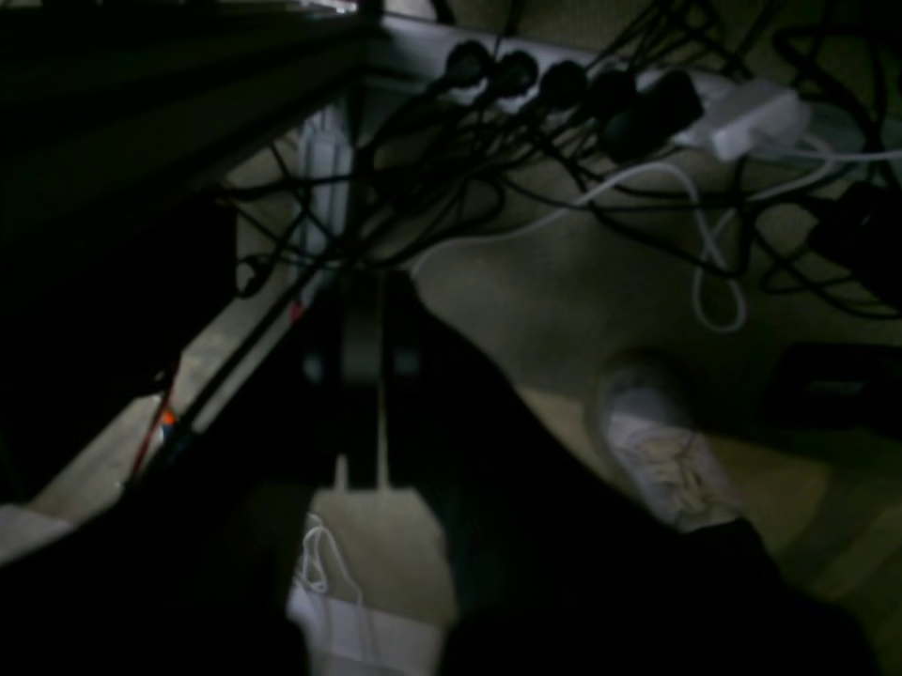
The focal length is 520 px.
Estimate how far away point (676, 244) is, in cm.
61.6
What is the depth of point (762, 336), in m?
0.650
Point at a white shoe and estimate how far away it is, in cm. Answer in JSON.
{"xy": [651, 437], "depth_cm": 64.1}
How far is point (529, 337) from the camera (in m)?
0.718
